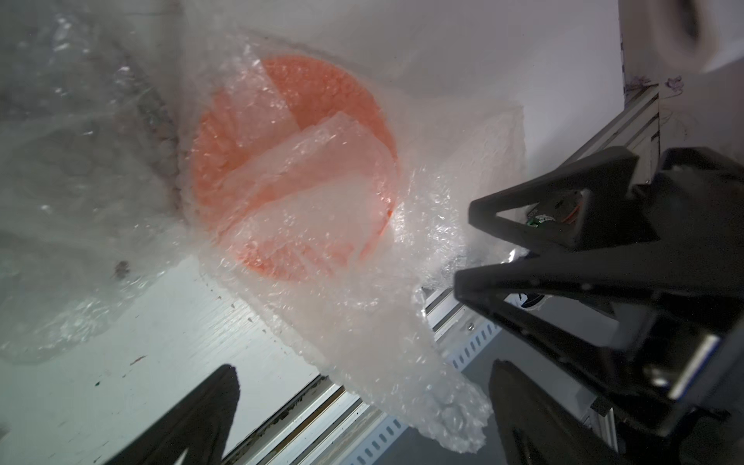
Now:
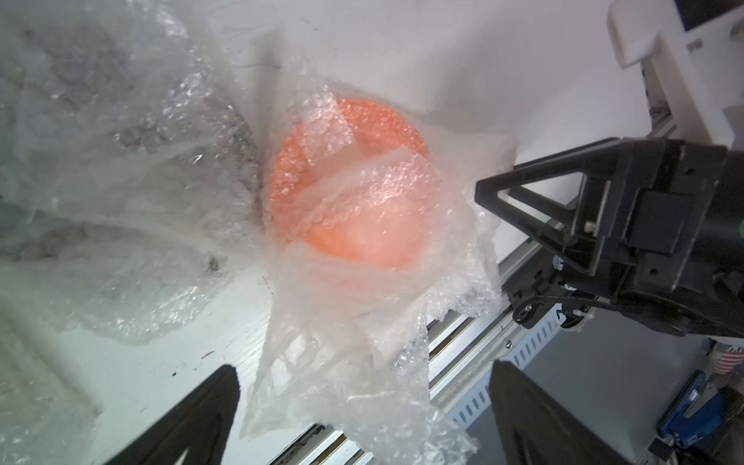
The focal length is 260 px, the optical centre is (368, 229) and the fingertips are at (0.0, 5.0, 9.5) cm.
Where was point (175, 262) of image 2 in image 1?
[63, 269]
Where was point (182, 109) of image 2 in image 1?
[47, 70]
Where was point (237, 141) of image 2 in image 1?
[143, 114]
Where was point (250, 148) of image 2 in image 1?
[162, 123]
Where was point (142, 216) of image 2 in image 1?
[8, 213]
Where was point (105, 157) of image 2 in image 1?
out of view
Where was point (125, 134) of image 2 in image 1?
out of view
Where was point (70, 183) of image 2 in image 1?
out of view
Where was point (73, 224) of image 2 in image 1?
out of view
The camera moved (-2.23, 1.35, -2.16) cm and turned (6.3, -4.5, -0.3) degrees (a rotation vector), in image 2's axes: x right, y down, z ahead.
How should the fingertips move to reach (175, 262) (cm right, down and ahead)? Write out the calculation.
Same point in image 1: (63, 269)
Lens distortion: small
Corrected for the turn = (63, 269) rotated by (-6.3, 4.5, 0.3) degrees = (101, 293)
Parallax in x = 101 − 175 = -74 px
Pixels from centre = 101 − 368 = -267 px
Depth = (focal length × move right − pixels from centre × move ahead) ÷ parallax = (260 × (-2.23) − (-267) × (-2.16)) ÷ (-74) = (-579.8 − 576.72) ÷ (-74) = -1156.52 ÷ (-74) = 15.6 cm
Right of the camera = (x − centre x) × depth ÷ focal length = (175 − 368) × 15.6 ÷ 260 = -11.6 cm
Down from the camera = (y − centre y) × depth ÷ focal length = (262 − 229) × 15.6 ÷ 260 = 2.0 cm
Offset = (right, down, depth) − fingertips = (-11.6, 2.0, 15.6) − (0.0, 5.0, 9.5) = (-11.6, -3.0, 6.1) cm
Between the fingers? no
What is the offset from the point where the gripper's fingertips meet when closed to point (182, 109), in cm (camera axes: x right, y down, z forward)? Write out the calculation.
Same point in image 1: (47, 70)
Lens distortion: small
Corrected for the turn = (47, 70) rotated by (-6.3, 4.5, 0.3) degrees = (110, 117)
Parallax in x = 110 − 182 = -72 px
Pixels from centre = 110 − 368 = -258 px
Depth = (focal length × move right − pixels from centre × move ahead) ÷ parallax = (260 × (-2.23) − (-258) × (-2.16)) ÷ (-72) = (-579.8 − 557.28) ÷ (-72) = -1137.08 ÷ (-72) = 15.8 cm
Right of the camera ≈ -11.3 cm
Down from the camera ≈ -6.8 cm
Offset = (right, down, depth) − fingertips = (-11.3, -6.8, 15.8) − (0.0, 5.0, 9.5) = (-11.3, -11.8, 6.3) cm
Between the fingers? no
